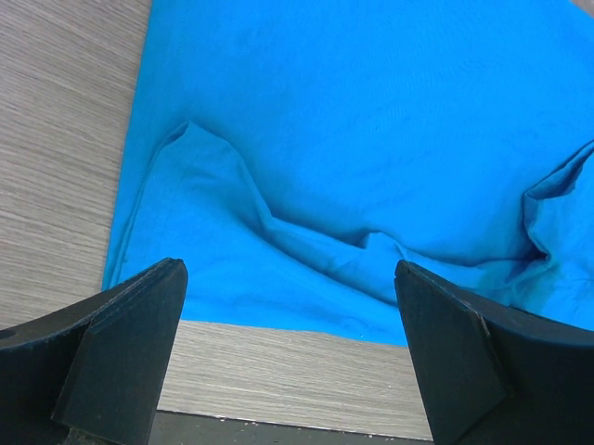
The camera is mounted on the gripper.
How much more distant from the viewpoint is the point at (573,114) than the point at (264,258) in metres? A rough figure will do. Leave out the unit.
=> 0.07
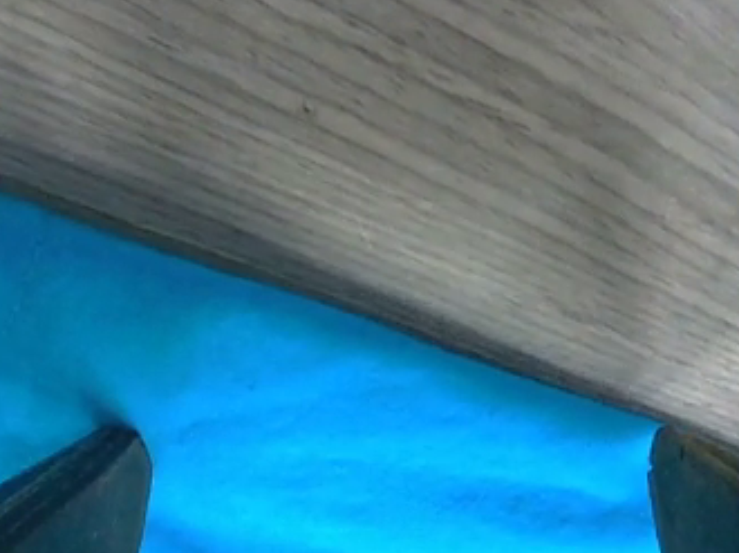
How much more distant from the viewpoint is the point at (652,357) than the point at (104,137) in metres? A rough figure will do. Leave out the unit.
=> 0.04
